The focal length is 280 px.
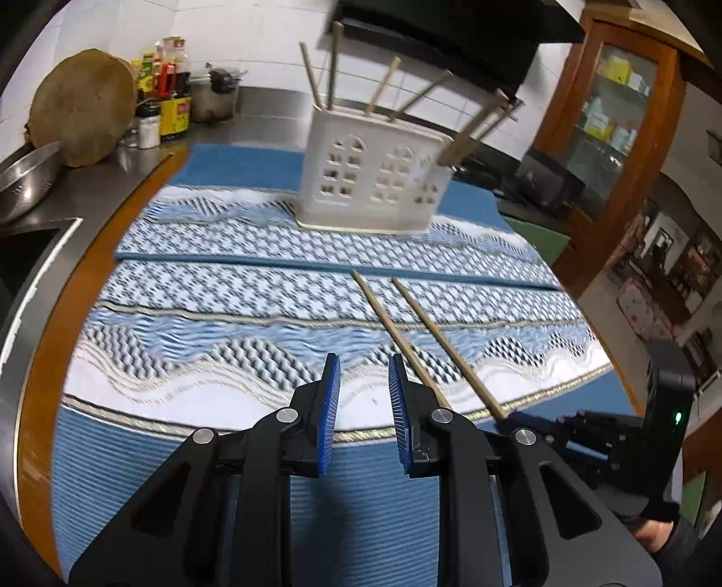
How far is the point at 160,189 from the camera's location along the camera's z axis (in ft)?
1.025

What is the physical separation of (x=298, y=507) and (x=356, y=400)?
90 millimetres

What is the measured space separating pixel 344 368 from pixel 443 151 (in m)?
0.268

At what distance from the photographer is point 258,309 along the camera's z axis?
226mm

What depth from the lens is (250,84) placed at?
77.5 centimetres

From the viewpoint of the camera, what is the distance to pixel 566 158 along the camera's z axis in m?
1.066

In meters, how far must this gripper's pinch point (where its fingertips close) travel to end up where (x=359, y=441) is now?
0.078

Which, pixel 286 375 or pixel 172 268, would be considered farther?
pixel 172 268

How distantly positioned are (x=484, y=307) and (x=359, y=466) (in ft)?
0.776

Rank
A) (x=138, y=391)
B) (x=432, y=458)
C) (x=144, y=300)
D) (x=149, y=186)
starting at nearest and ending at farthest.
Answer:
1. (x=432, y=458)
2. (x=138, y=391)
3. (x=144, y=300)
4. (x=149, y=186)

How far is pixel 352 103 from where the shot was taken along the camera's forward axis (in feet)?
3.056

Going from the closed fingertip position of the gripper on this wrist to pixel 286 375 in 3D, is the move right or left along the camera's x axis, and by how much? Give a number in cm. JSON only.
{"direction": "left", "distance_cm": 5.7}

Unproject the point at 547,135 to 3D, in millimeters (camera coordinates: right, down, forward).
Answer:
(1015, -869, 1110)

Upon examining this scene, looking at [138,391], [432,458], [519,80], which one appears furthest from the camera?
[519,80]

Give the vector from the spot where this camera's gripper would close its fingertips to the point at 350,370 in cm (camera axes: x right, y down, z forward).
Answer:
(-1.1, 2.6, 7.9)

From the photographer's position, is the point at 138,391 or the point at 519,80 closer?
the point at 138,391

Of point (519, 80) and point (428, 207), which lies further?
point (519, 80)

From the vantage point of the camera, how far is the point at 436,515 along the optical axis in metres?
0.140

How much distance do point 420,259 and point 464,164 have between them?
32.66 inches

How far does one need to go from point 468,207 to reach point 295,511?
578 mm

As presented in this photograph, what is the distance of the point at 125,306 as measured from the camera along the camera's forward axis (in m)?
0.179

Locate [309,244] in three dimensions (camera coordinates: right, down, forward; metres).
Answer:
(-0.061, -0.052, 0.303)

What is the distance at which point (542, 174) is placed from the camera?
0.948m

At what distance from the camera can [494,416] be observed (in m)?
0.210

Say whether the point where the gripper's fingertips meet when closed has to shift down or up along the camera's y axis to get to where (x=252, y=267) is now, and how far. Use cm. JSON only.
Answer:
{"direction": "up", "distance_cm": 5.9}

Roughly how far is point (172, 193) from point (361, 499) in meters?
0.417

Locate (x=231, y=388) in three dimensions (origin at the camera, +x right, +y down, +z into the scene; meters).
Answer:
(-0.093, 0.067, 0.170)
